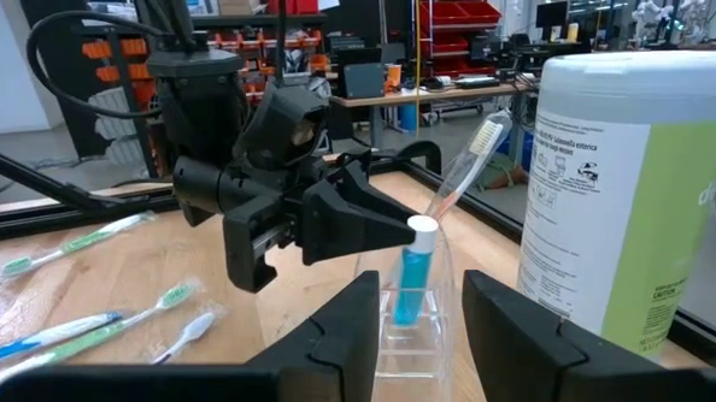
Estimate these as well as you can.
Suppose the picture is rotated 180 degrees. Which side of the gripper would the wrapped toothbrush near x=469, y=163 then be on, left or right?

left

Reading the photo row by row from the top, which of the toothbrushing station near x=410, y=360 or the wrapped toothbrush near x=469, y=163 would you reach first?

the wrapped toothbrush

